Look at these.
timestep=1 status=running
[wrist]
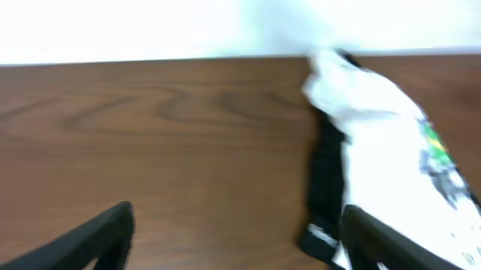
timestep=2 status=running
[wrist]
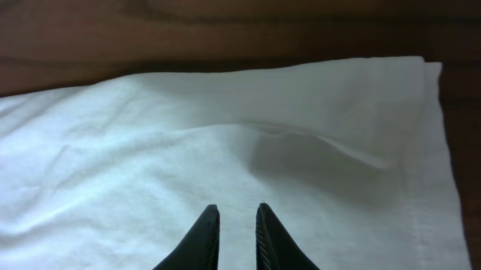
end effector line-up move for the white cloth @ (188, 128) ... Left by 27 mm and up by 19 mm.
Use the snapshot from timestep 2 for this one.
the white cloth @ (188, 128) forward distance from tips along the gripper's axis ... 48 mm.
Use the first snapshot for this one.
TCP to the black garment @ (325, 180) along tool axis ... 202 mm.
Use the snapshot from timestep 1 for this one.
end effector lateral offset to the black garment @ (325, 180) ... Right by 117 mm.
